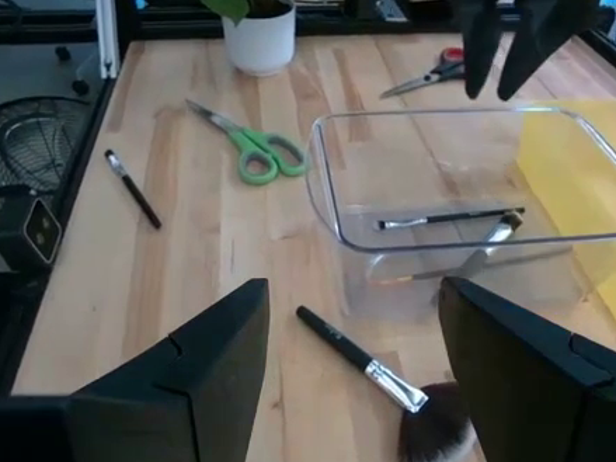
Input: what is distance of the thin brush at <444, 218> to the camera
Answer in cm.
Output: 44.1 cm.
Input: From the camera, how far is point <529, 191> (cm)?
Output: 47.3 cm.
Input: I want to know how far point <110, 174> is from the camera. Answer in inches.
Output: 18.8 in.
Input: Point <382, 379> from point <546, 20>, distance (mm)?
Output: 251 mm.
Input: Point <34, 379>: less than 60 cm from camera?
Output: Yes.
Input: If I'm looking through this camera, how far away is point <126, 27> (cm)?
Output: 66.8 cm.
